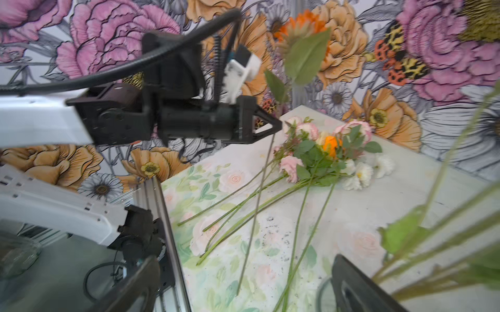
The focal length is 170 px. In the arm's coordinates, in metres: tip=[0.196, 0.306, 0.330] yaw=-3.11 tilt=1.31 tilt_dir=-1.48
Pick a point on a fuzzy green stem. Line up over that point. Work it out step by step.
Fuzzy green stem: at (238, 206)
Spot straight below the gripper: below the picture
Error right in the picture ≈ -0.078 m
Error up in the picture ≈ 0.255 m
Picture right, in the arm's axes = (cos(yaw), sin(yaw)) = (cos(-3.11), sin(-3.11)) = (-1.000, -0.032)
Picture up, in the arm's axes = (-sin(yaw), cos(yaw)) = (0.032, -1.000)
Move = error right × picture right + error up × picture up = -0.078 × (-1.000, -0.032) + 0.255 × (0.032, -1.000) = (0.086, -0.253) m
New position = tip + move = (0.196, 0.306) + (0.086, -0.253) = (0.282, 0.053) m
Distance to move = √(0.086² + (-0.253)²) = 0.267 m
Lined up before the move (within 0.02 m)? 0.267 ≥ 0.02, so no
